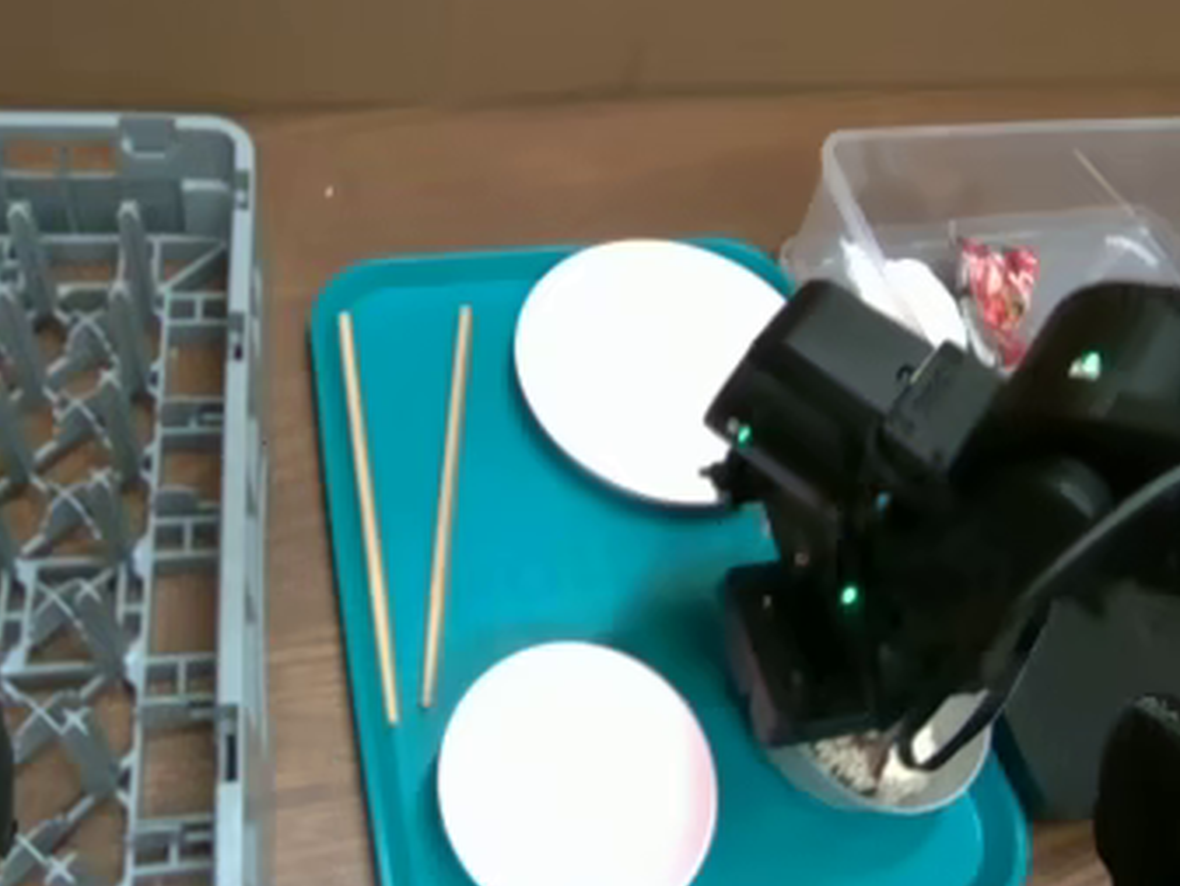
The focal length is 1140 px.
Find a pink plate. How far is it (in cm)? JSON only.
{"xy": [575, 754], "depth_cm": 50.8}
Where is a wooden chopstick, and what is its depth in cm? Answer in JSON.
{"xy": [435, 611], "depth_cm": 56.6}
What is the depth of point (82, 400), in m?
0.569
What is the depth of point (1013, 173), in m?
0.754
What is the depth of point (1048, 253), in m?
0.798
